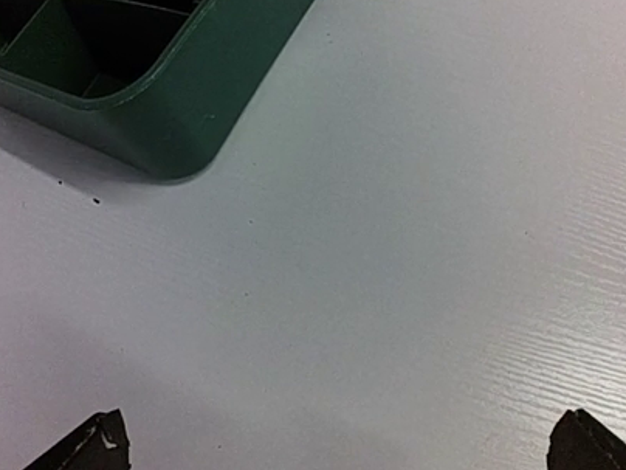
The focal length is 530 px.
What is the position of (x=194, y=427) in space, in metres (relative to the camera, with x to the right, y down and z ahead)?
(-0.052, 0.084, 0.217)

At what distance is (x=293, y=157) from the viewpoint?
0.256 meters

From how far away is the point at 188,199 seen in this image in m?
0.258

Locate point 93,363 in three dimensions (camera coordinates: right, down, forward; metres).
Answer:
(-0.105, 0.063, 0.235)

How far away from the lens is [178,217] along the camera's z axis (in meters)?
0.255

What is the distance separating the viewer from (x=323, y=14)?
287mm

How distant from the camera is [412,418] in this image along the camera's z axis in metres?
0.203

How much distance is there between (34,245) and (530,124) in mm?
269

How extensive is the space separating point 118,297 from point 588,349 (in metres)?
0.215

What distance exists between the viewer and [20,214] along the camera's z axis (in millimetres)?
275

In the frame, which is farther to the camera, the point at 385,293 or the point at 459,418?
the point at 385,293

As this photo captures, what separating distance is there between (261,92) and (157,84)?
3.56 inches

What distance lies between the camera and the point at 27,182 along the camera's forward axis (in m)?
0.283

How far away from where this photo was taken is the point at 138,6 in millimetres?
222

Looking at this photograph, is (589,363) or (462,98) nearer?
(589,363)

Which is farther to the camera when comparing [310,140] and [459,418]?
[310,140]

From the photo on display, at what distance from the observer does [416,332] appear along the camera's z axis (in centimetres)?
21.6

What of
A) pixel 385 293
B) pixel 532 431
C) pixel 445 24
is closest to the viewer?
pixel 532 431

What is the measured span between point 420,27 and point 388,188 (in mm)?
101

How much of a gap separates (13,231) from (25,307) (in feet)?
0.158

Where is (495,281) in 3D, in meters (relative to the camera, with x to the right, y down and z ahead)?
(0.077, 0.021, 0.217)

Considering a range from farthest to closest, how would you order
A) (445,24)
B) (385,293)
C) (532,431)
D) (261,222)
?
(445,24)
(261,222)
(385,293)
(532,431)

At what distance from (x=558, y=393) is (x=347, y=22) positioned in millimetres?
221
